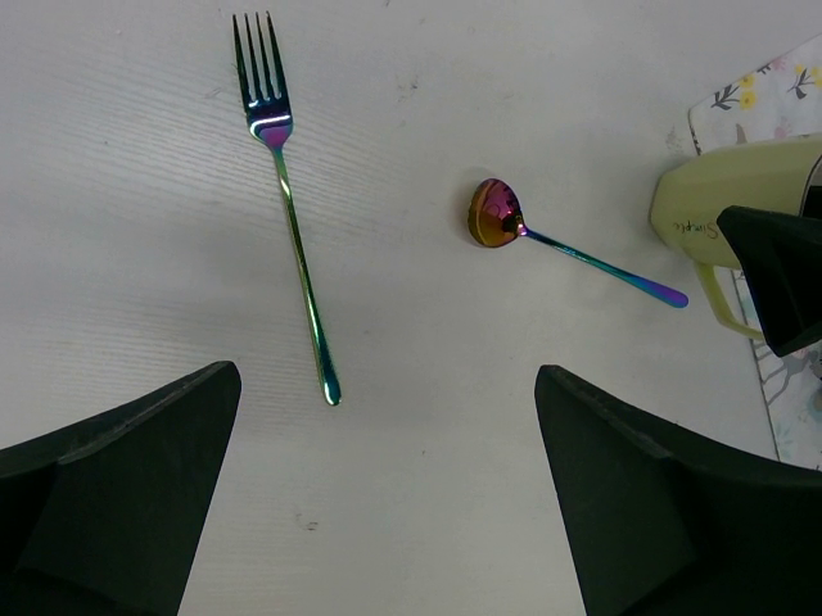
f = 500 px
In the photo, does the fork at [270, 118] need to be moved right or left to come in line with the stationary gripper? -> Right.
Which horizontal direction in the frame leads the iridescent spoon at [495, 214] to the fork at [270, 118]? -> Left.
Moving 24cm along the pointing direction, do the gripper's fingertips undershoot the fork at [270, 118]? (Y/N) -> N.
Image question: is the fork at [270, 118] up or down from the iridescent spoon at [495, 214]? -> Up.
